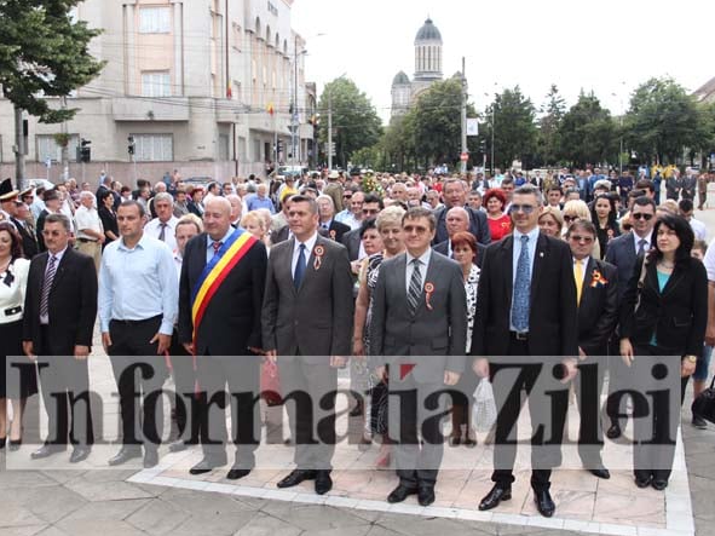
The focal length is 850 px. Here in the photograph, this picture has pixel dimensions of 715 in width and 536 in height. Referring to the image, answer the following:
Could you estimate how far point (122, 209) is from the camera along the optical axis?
576 centimetres

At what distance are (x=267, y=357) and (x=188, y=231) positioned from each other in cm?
214

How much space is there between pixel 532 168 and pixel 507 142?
11.3 ft

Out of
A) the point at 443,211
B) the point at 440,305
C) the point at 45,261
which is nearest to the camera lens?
the point at 440,305

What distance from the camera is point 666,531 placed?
477 cm

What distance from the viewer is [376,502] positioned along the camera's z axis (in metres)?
5.25

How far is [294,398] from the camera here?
18.3 ft

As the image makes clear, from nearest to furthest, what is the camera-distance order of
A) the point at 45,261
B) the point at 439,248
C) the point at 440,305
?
the point at 440,305
the point at 45,261
the point at 439,248

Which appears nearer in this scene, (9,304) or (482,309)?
(482,309)

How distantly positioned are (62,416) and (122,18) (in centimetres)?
4258

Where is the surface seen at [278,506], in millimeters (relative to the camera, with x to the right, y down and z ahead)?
(-484, 1467, 5222)

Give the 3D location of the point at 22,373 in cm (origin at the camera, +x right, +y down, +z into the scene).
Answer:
(-245, 77, 620)

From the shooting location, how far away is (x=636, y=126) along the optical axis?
58.4m

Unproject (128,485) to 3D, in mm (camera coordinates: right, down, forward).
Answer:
(-1511, 1440, 5601)

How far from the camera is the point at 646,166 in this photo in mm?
61155

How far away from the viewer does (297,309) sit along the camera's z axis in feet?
17.7

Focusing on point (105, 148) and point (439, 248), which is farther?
point (105, 148)

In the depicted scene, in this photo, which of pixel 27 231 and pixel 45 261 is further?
pixel 27 231

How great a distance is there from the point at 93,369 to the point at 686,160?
7587 centimetres

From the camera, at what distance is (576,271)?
603 cm

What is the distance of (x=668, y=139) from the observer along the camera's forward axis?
58560 mm

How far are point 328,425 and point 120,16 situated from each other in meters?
44.1

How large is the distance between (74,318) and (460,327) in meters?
2.75
